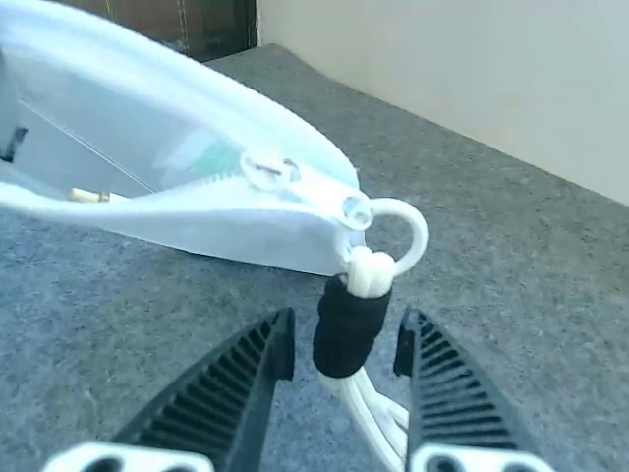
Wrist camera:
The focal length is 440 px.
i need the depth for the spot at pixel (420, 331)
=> about 114 mm
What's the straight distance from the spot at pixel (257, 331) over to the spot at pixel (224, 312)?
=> about 162 mm
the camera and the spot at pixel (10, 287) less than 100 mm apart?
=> no
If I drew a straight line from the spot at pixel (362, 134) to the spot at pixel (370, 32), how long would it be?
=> about 138 mm
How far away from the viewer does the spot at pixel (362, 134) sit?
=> about 461 mm
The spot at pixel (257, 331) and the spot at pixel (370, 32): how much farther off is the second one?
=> about 397 mm
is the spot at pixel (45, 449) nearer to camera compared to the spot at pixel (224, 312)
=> yes
